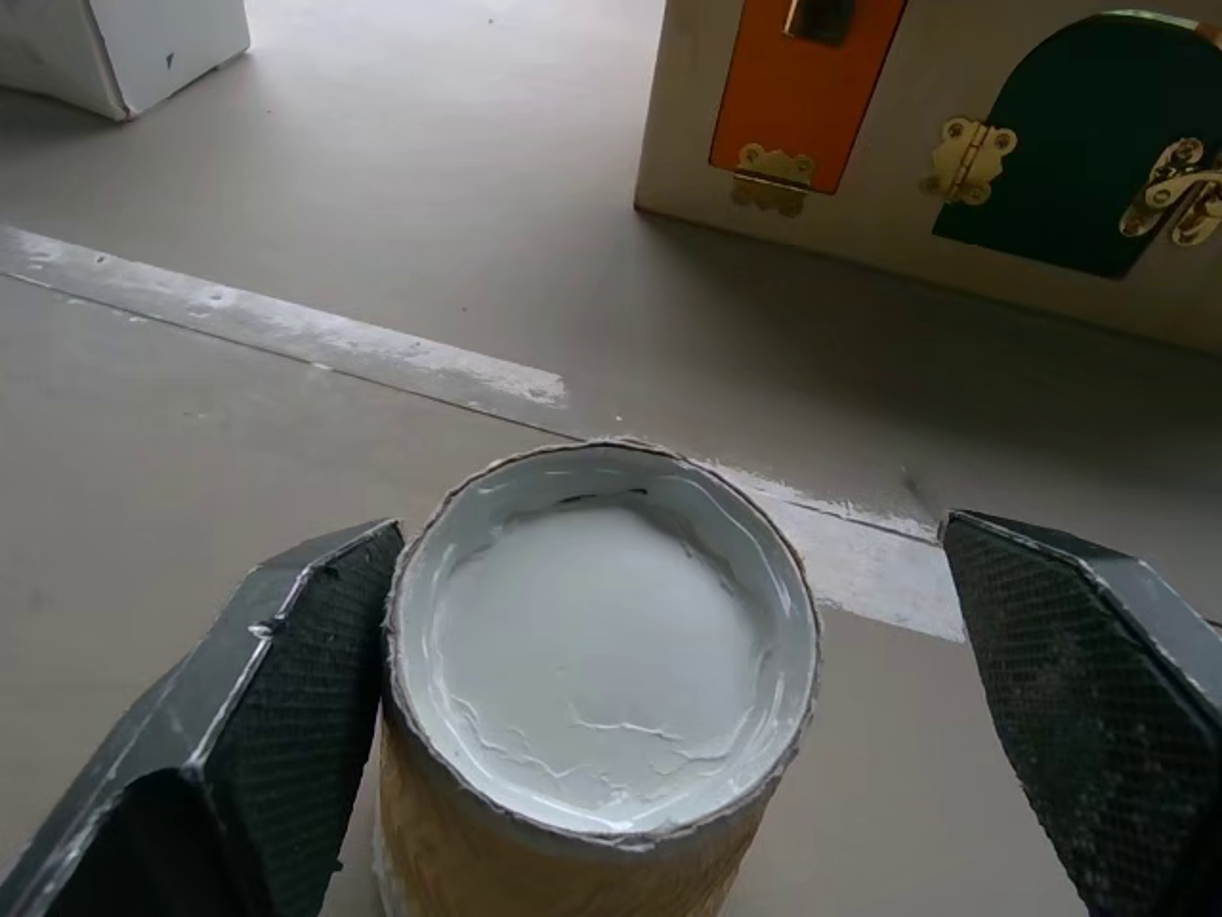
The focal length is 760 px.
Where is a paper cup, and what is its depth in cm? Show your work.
Position in the image: (604, 660)
Opposite edges: (388, 679), (818, 679)
Size in the image = 818 - 388 = 430 px
Actual size ~ 5.0 cm
Depth = focal length * actual size / size in the image = 760 * 5.0 / 430 = 8.8 cm
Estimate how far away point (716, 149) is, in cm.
27.7
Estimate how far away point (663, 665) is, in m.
0.09
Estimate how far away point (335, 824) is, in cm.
7.3
